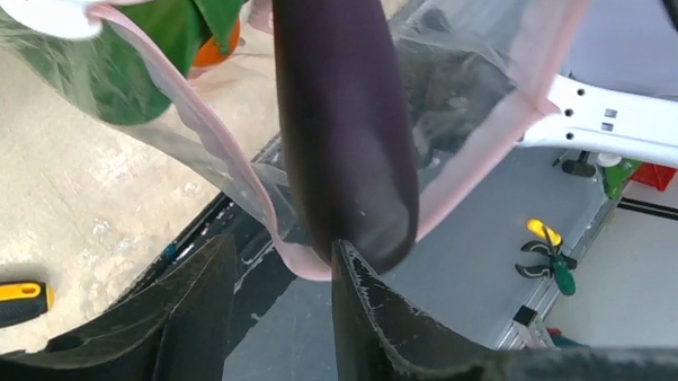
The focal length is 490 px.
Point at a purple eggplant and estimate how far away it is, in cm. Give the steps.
Location: (341, 96)
Endpoints: (277, 89), (399, 73)
Size in pixels = √((399 − 277)² + (89 − 73)²) = 123 px
Physical size ≈ 4.5 cm
Depth = focal length × physical size / size in pixels = 490 × 4.5 / 123 = 17.9 cm
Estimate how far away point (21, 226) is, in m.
0.339
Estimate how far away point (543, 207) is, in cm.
73.4
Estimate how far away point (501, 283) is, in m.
0.711
